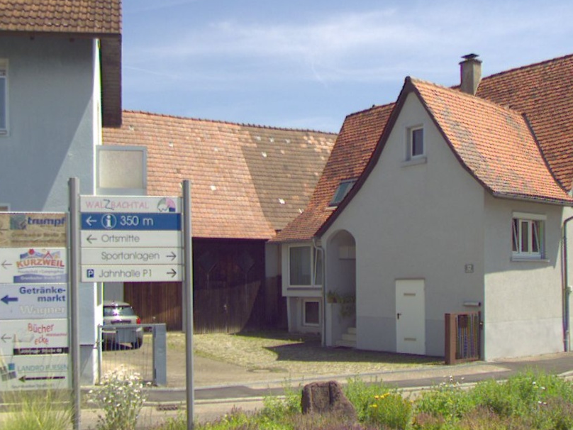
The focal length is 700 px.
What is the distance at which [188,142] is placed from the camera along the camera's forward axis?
3044 cm

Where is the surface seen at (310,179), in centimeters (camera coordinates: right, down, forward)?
(104, -153, 3275)

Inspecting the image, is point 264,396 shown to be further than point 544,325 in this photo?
No

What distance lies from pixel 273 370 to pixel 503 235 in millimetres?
6808

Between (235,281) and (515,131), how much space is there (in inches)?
463

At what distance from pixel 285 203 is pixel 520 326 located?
45.8 feet

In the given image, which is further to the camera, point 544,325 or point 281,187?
point 281,187

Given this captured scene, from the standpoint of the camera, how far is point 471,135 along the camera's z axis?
1960 centimetres

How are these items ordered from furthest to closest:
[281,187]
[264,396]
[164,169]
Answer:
[281,187] > [164,169] > [264,396]

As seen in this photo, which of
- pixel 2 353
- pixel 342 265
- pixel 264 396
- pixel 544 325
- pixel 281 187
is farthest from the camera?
pixel 281 187

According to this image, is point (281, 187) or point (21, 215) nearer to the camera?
point (21, 215)

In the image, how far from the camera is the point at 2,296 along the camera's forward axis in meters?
5.88

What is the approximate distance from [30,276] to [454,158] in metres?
14.6

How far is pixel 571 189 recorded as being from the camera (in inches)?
816

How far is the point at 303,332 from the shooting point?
87.4 feet

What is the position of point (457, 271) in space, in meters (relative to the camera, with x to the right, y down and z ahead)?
(4.39, 1.44, 18.63)

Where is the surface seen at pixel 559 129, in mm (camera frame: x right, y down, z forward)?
(8265, -2459, 22577)

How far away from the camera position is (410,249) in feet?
65.2

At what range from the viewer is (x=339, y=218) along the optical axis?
22131mm

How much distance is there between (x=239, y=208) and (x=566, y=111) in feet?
41.5

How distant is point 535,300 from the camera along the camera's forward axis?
1923 centimetres

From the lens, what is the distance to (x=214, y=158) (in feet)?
100

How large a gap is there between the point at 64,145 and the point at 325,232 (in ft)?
36.4
